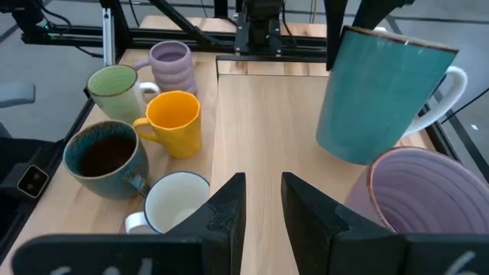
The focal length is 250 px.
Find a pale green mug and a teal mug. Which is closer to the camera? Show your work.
Pale green mug: at (114, 87), depth ≈ 46.6 cm
Teal mug: at (105, 163), depth ≈ 39.6 cm
Compare the depths: 39.6 < 46.6
Closer to the camera: teal mug
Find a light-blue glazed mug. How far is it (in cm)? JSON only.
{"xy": [391, 67], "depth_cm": 17.7}
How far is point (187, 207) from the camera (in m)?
0.312
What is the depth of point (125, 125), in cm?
36.6
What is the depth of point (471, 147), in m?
1.576
